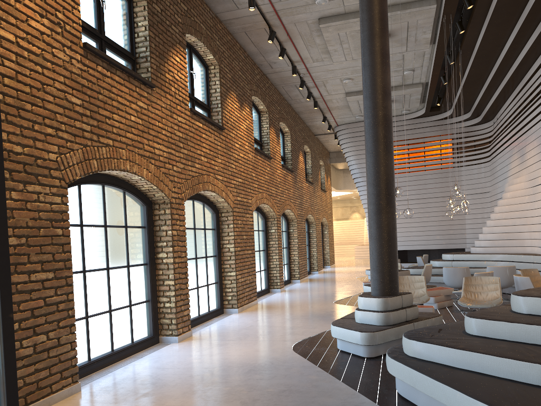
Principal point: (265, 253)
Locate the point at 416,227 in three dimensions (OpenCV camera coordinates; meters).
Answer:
(5.93, -1.01, 18.30)

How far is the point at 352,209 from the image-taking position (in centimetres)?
3958

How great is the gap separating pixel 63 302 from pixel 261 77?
31.2 ft

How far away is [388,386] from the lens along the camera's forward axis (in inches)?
186

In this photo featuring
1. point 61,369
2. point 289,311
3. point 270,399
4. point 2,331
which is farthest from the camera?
point 289,311

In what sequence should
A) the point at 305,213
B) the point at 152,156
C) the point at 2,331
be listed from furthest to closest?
1. the point at 305,213
2. the point at 152,156
3. the point at 2,331

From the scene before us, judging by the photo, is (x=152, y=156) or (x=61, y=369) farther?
(x=152, y=156)

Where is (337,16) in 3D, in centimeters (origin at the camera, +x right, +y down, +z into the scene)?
(150, -492, 969)

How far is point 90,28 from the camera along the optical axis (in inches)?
229

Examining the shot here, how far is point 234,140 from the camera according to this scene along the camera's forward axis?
10.3m

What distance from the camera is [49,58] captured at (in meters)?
4.78

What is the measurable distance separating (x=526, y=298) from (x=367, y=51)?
3.80m

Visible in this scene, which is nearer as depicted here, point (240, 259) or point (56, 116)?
point (56, 116)

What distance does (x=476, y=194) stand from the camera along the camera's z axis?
1697 centimetres

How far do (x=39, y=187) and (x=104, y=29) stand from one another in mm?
2832

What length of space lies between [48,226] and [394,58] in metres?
10.5

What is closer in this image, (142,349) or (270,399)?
(270,399)

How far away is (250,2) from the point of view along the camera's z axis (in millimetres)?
8539

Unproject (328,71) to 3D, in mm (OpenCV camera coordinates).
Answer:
(1774, -5052, 12953)

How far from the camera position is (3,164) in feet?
8.97

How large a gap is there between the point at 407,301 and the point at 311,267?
45.5ft

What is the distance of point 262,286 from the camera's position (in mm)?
13209

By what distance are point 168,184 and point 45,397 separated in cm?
369
